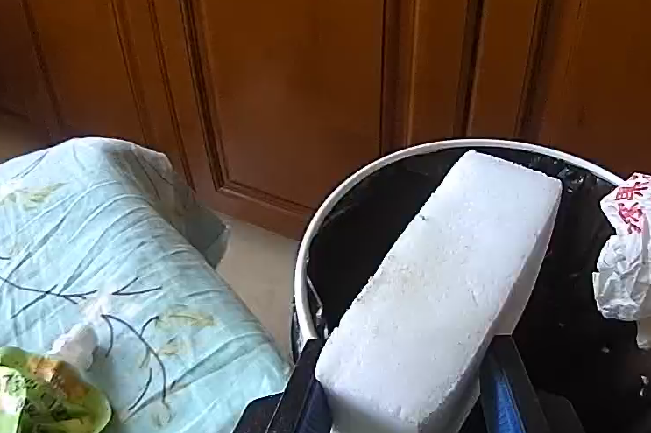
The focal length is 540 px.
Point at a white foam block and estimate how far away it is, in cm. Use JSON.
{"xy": [397, 368], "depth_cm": 10.0}
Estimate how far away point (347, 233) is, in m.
0.265
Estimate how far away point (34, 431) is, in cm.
16.2
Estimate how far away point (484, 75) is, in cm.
54.5
